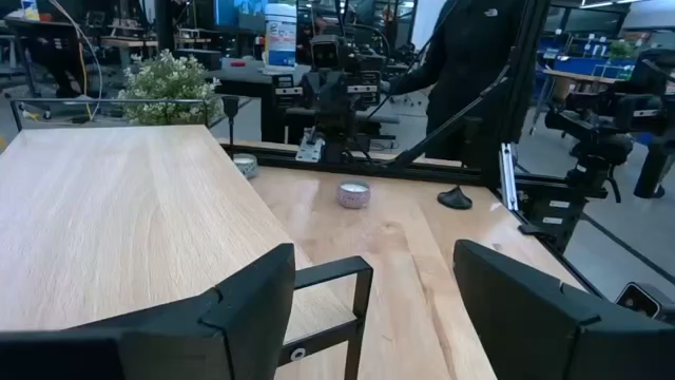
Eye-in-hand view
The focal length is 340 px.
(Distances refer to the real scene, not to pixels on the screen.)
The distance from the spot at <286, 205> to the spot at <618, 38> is 525.6 cm.
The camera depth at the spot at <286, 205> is 60.1 cm.
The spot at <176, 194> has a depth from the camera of 27.9 cm.
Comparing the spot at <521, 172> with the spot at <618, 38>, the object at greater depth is the spot at <618, 38>.
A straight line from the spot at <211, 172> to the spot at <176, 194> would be 5.5 cm long.
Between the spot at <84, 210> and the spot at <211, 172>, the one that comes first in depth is the spot at <84, 210>.
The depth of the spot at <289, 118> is 108.3 cm.
